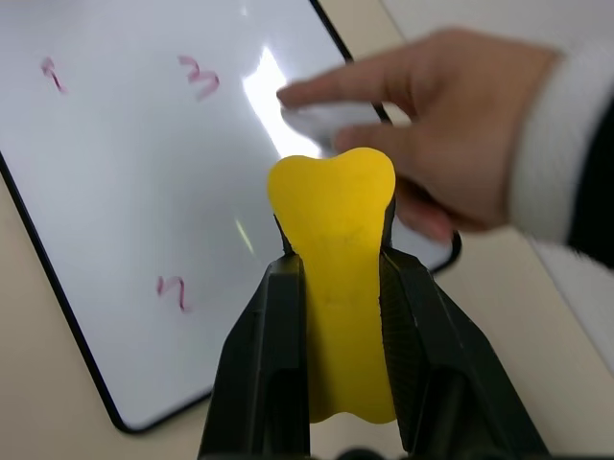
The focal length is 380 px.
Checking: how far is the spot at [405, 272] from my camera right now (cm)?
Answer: 7.8
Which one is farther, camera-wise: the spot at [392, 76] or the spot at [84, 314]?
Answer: spot at [84, 314]
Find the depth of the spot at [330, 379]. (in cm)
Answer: 8.5
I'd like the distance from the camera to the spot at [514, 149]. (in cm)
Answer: 10.8
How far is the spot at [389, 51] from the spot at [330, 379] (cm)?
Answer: 12.8
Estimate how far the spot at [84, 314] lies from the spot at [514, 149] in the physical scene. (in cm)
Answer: 21.4
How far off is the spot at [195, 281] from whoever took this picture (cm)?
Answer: 20.4
